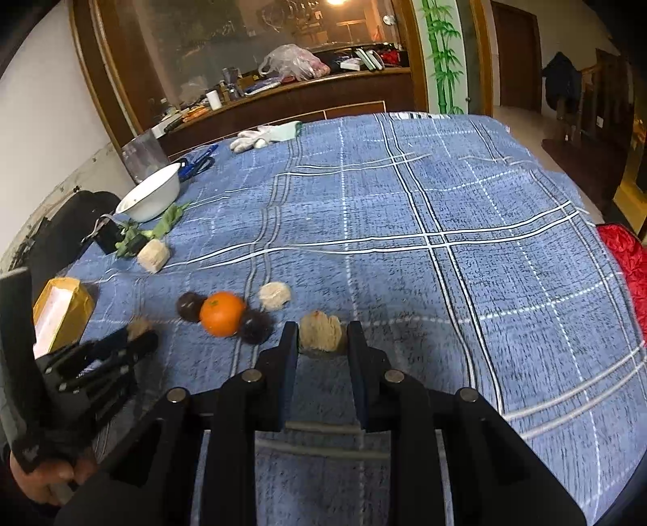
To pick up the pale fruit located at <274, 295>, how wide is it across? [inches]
1.0

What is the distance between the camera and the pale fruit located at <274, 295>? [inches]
7.1

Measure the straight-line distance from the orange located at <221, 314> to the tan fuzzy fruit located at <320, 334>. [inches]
3.5

